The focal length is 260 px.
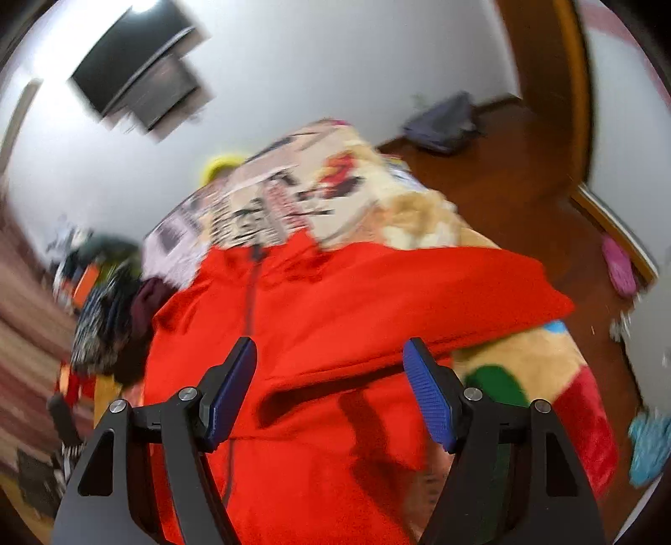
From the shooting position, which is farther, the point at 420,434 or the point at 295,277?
the point at 295,277

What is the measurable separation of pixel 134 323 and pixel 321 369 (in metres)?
0.45

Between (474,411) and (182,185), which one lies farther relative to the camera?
(182,185)

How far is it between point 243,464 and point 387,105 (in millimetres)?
1643

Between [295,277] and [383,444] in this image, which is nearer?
[383,444]

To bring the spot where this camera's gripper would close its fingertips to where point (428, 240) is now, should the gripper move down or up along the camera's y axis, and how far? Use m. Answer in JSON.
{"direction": "up", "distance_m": 0.081}

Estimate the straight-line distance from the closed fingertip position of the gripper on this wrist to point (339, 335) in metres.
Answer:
0.08

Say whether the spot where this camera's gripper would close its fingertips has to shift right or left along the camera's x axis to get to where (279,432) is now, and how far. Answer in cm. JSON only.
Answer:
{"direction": "left", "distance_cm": 4.3}

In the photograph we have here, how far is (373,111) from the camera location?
1.26 metres

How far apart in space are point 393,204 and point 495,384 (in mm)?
278

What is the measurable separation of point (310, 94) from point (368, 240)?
124.5cm

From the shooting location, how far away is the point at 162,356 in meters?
0.39

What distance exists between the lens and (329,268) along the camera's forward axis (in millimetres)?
325

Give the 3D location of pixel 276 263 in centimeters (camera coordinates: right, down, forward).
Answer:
(-7.7, -2.2, 38.9)

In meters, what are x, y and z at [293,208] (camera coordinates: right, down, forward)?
(-0.072, -0.150, 0.540)

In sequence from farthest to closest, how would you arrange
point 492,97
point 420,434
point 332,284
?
point 492,97
point 332,284
point 420,434

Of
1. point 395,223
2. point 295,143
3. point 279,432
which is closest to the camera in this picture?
point 279,432

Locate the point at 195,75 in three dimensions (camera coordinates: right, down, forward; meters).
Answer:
(-0.672, -1.034, 0.884)

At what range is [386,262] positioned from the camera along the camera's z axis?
25.4 cm

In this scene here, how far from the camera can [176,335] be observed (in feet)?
1.33

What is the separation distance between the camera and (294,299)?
0.32 meters

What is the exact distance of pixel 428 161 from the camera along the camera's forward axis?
1239mm

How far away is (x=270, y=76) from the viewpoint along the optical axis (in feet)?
3.31

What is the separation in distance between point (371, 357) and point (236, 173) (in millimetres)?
677

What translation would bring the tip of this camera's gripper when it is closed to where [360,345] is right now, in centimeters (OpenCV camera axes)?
(2.3, 1.4, 5.6)

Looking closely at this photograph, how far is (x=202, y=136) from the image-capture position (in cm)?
115.2

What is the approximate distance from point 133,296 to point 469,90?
2.00 meters
